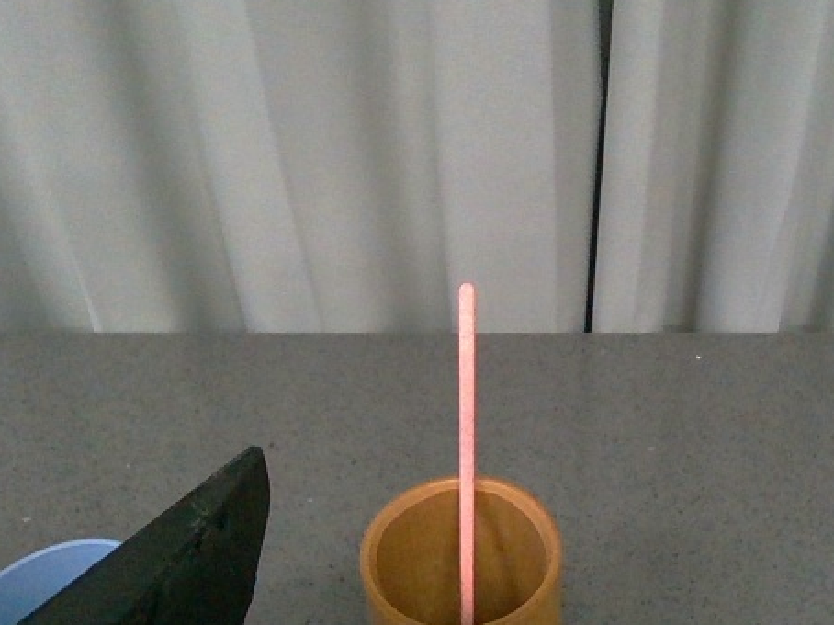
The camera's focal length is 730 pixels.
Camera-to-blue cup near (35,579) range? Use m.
The blue cup near (35,579) has a depth from the camera of 0.321 m.
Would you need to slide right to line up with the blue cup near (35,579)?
No
